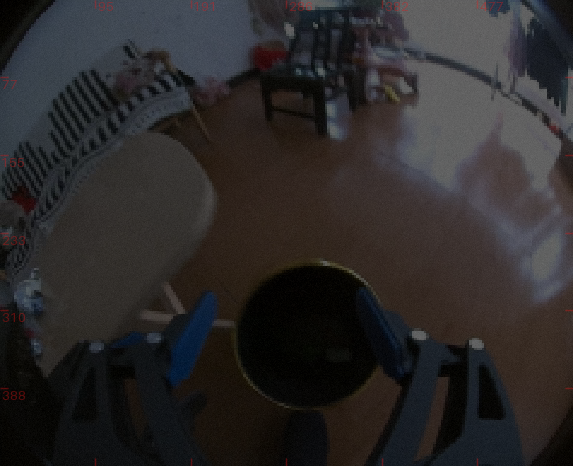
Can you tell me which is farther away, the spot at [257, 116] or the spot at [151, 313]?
The spot at [257, 116]
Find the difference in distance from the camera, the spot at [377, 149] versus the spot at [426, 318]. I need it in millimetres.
361 millimetres
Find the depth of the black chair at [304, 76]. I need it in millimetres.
803 millimetres
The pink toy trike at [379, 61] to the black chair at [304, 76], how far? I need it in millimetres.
543 millimetres
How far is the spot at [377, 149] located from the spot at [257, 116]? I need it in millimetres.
769 millimetres
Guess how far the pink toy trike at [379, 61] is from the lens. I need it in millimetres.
884 millimetres
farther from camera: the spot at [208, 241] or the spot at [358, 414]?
The spot at [208, 241]
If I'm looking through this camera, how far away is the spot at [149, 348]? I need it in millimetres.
61 millimetres
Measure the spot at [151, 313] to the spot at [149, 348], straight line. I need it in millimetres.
321 millimetres
